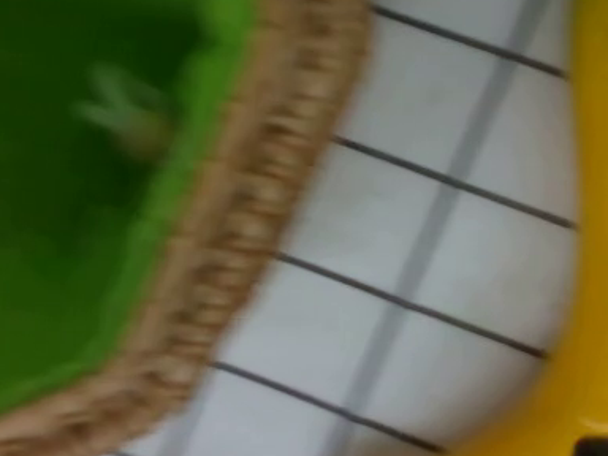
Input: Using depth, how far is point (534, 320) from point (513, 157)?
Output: 4.6 centimetres.
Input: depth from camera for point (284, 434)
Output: 27.9 centimetres.
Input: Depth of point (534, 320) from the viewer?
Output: 26.9 centimetres.
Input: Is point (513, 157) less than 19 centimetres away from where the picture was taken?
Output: No.
